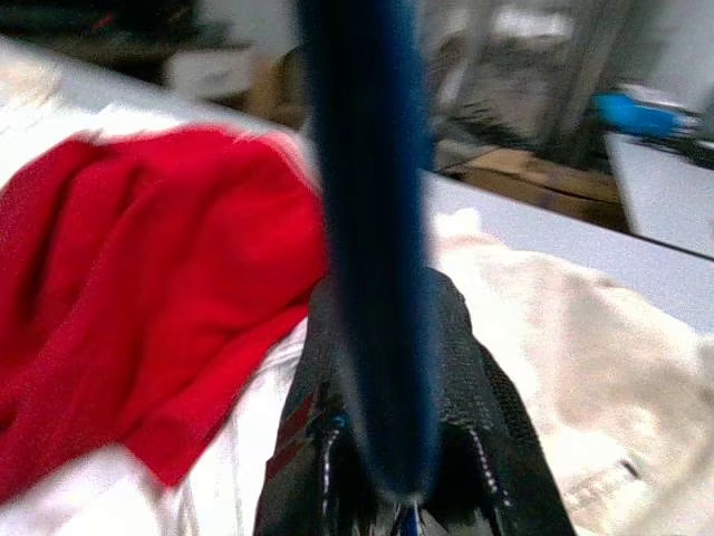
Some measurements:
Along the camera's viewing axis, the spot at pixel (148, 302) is 0.230 meters out.
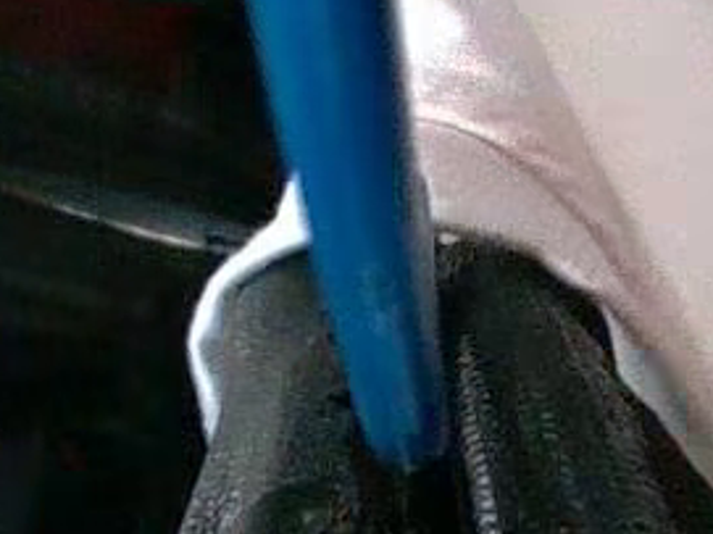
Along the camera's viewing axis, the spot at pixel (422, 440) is 0.064 meters out.
